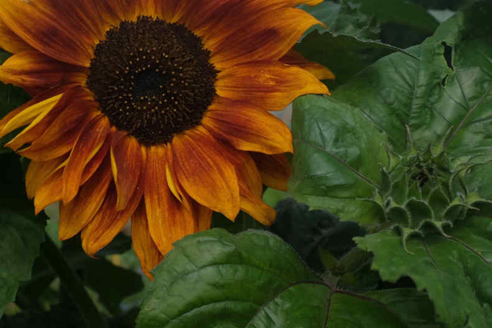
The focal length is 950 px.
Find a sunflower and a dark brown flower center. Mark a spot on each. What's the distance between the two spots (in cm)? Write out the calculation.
Sunflower: pixel (150, 82), depth ≈ 42.0 cm
Dark brown flower center: pixel (152, 79), depth ≈ 42.0 cm
Gap across the image ≈ 0.2 cm
Depth gap = 42.0 - 42.0 = 0.0 cm
Total distance = √(gap across the image² + depth gap²) = √(0.2² + 0.0²) = 0.2 cm
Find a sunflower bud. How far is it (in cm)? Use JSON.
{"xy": [424, 191], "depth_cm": 35.8}
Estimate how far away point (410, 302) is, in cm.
36.1
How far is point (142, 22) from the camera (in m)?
0.42
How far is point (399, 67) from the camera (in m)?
0.41
